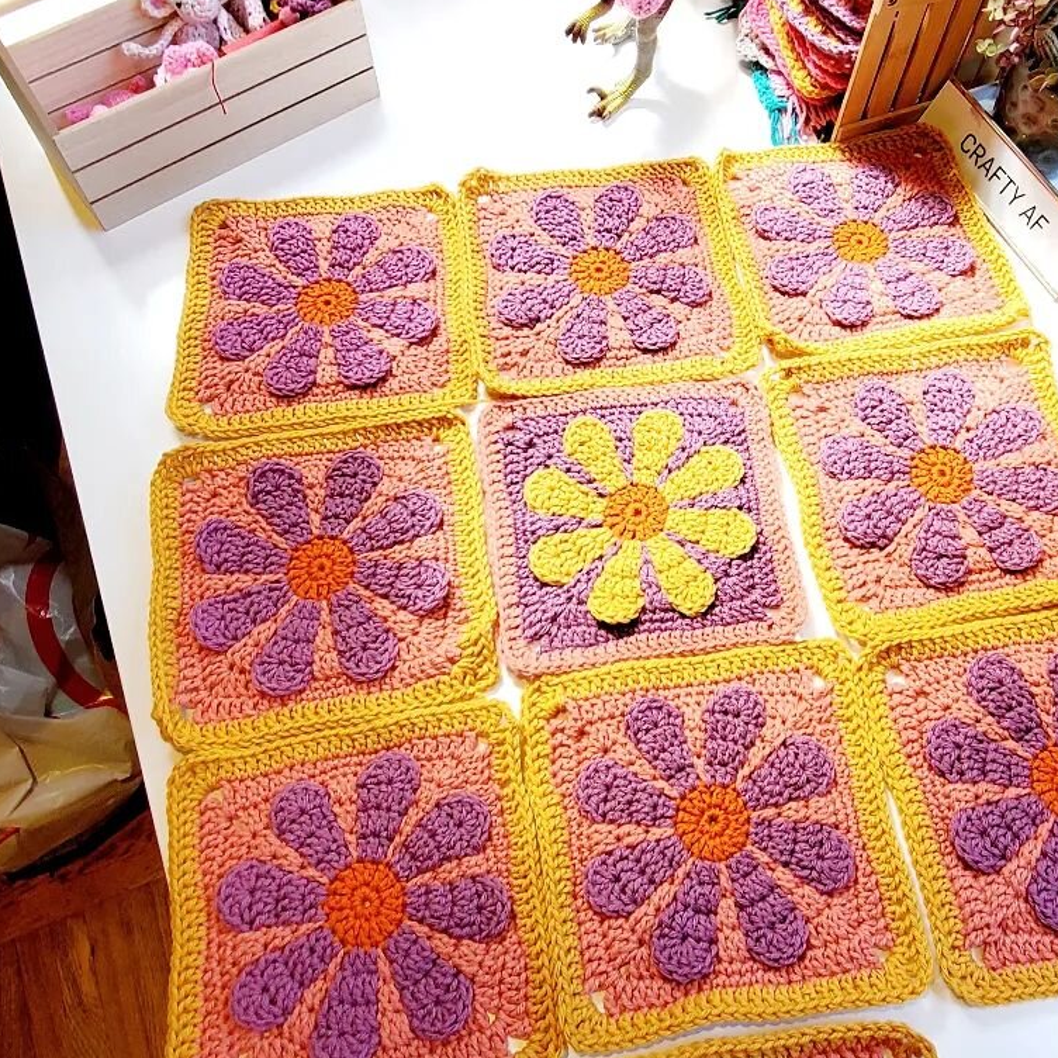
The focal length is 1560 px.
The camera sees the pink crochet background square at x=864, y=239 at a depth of 96.5 centimetres.
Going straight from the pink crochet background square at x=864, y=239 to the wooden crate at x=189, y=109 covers 41.9 centimetres.
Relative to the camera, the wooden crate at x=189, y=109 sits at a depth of 93.5 centimetres.
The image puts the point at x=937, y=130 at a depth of 101.4 centimetres.
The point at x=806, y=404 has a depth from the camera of 89.6 centimetres.
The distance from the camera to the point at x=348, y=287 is 93.7 centimetres.
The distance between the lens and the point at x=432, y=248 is 95.9 centimetres.
